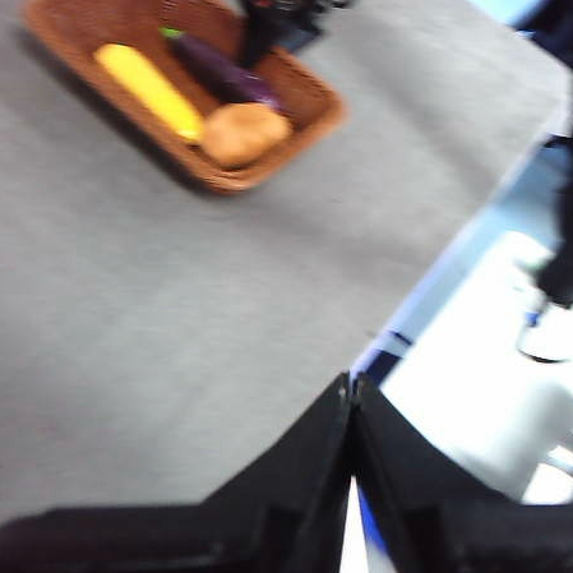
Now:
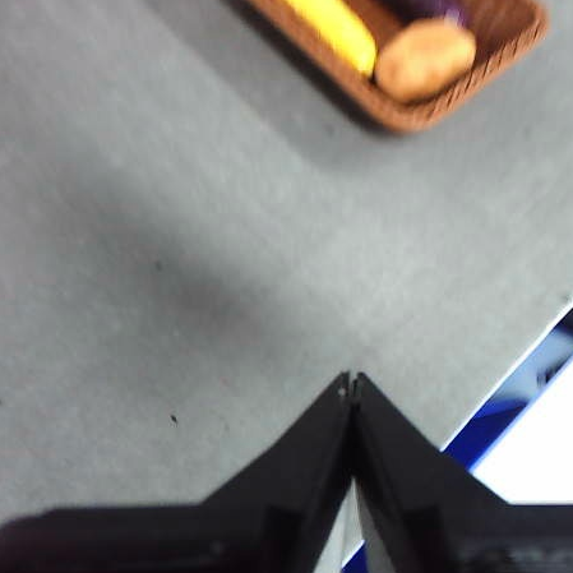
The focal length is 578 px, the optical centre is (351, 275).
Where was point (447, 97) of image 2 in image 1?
[265, 165]
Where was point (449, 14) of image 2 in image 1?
[264, 99]
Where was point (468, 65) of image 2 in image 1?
[283, 141]
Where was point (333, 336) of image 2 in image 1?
[162, 377]
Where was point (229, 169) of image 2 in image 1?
[53, 223]
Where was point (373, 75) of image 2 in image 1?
[197, 144]
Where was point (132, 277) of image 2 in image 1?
out of view
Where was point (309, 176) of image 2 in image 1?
[137, 231]
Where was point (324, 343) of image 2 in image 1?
[153, 385]
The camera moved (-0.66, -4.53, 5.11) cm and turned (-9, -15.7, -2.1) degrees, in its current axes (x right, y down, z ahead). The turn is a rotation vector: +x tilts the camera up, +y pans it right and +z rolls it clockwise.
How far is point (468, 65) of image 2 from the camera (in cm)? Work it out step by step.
In image 1: (283, 141)
Lens distortion: small
Without the rotation = (283, 141) rotated by (9, 15.7, 2.1) degrees = (450, 39)
Shift in y = 39 − 65 = -26 px
Pixels from centre = 39 − 275 = -236 px
Depth = (focal length × move down − pixels from centre × move ahead) ÷ shift = (578 × (-4.53) − (-236) × 5.11) ÷ (-26) = (-2618.34 − (-1205.96)) ÷ (-26) = -1412.38 ÷ (-26) = 54.3 cm
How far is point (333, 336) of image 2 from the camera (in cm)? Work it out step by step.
In image 1: (162, 377)
Lens distortion: small
Without the rotation = (162, 377) rotated by (9, 15.7, 2.1) degrees = (327, 278)
Shift in y = 278 − 336 = -58 px
Pixels from centre = 278 − 275 = 3 px
Depth = (focal length × move down − pixels from centre × move ahead) ÷ shift = (578 × (-4.53) − 3 × 5.11) ÷ (-58) = (-2618.34 − 15.33) ÷ (-58) = -2633.67 ÷ (-58) = 45.4 cm
